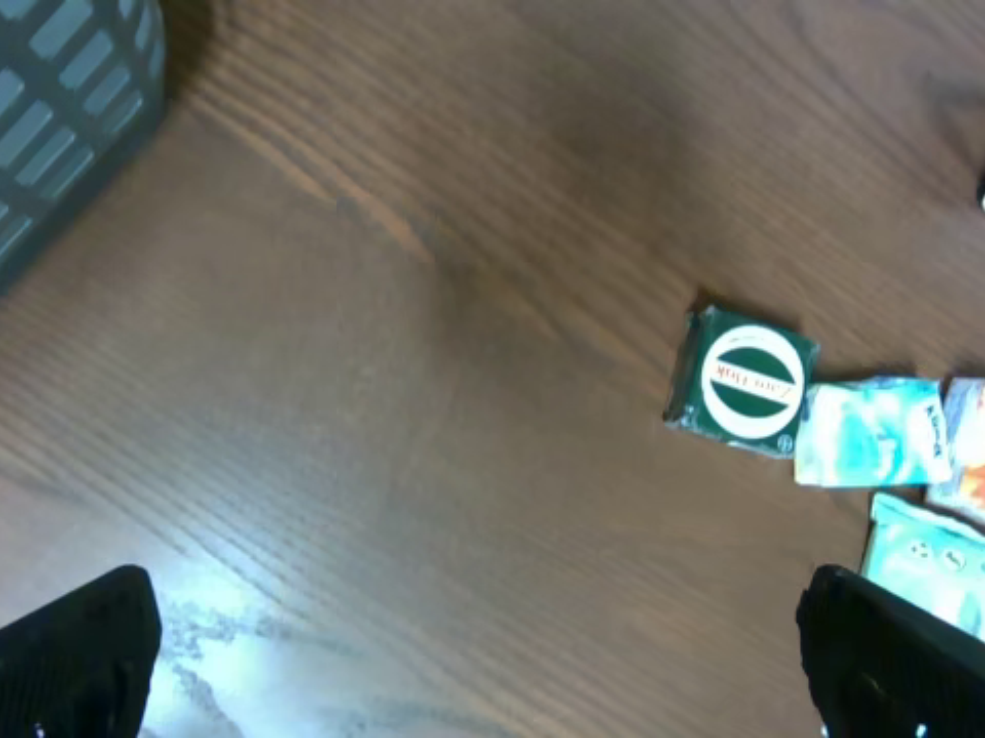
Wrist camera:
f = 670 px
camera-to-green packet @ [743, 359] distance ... 0.331 m
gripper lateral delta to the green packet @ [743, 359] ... 0.135 m to the right
